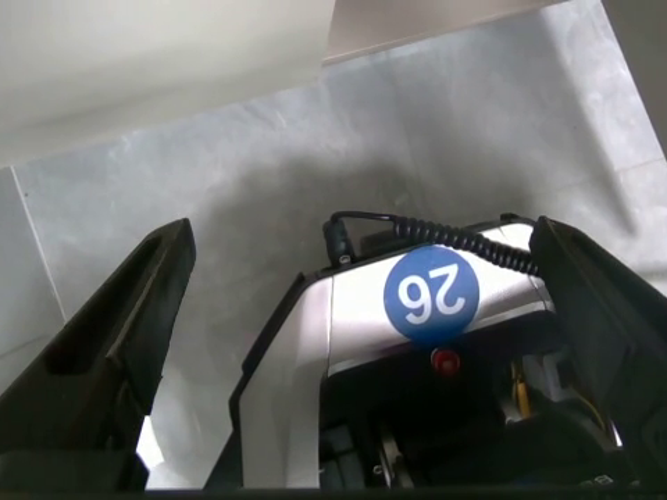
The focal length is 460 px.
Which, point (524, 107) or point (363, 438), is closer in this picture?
point (363, 438)

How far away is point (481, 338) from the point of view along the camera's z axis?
0.456 m

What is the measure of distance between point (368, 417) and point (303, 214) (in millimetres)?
302

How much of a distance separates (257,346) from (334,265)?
0.115 m

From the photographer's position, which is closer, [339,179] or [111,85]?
[111,85]

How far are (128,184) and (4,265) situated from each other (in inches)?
7.04

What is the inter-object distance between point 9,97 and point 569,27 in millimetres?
710

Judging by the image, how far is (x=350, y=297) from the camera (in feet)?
1.434

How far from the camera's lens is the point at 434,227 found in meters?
0.436

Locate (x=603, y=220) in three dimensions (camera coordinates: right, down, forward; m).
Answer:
(0.422, -0.047, 0.705)

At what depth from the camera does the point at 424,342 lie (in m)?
0.446

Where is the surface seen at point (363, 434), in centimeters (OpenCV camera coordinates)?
(3.2, 20.0, 48.9)

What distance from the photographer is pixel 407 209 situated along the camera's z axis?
2.213 feet

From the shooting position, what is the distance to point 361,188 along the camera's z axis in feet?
2.176

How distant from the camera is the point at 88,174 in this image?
612 mm

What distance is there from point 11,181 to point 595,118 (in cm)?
83.7

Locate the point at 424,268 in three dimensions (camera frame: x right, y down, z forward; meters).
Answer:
(0.088, 0.018, 0.441)

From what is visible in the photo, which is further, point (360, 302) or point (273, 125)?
point (273, 125)

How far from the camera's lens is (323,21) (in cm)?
38.0

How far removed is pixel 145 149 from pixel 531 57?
0.571 m

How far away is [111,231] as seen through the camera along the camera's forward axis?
0.625 metres
